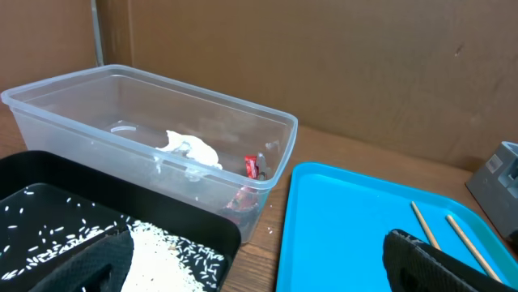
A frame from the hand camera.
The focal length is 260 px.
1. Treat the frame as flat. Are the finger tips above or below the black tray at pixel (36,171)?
Below.
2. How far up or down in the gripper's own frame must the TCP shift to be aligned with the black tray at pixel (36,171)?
8.6 cm down.
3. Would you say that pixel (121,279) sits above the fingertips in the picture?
No.
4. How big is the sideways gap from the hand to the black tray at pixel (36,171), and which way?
25.8 cm to the left.
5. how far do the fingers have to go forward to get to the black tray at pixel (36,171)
18.6 cm.
